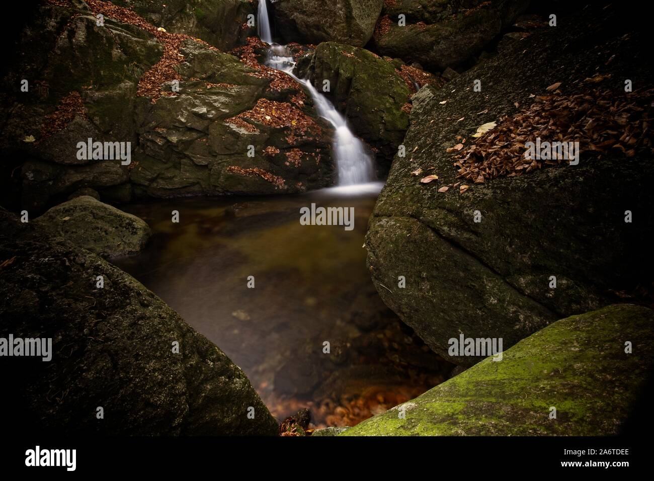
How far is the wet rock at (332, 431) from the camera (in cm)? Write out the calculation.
Opposite edges: (311, 432), (346, 430)
Physical size ≈ 35.6 cm
Size in the image = sqrt((346 - 311)^2 + (432 - 430)^2) = 35 px
Focal length ≈ 270 px
Distance = focal length * physical size / size in the image = 270 * 35.6 / 35 = 274.6 cm
